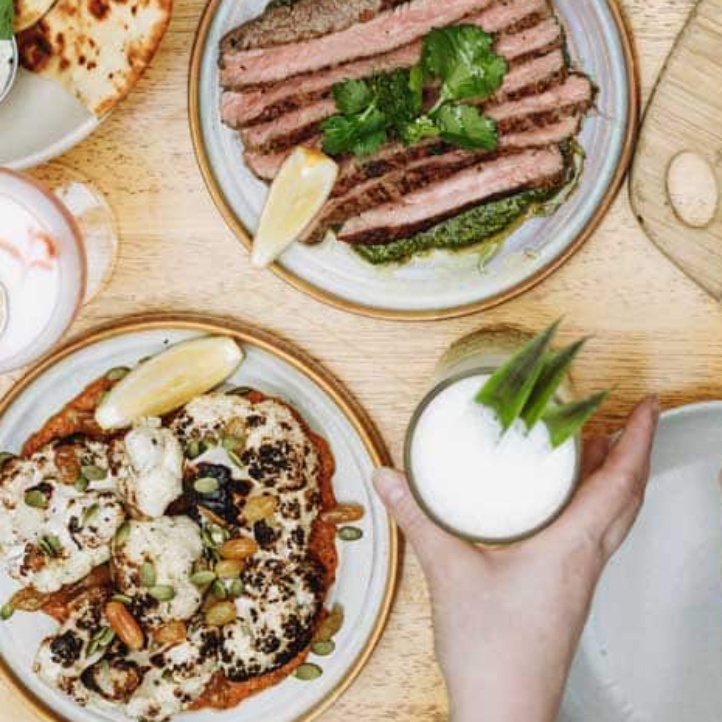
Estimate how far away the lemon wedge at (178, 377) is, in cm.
110.2
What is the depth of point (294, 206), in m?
1.086
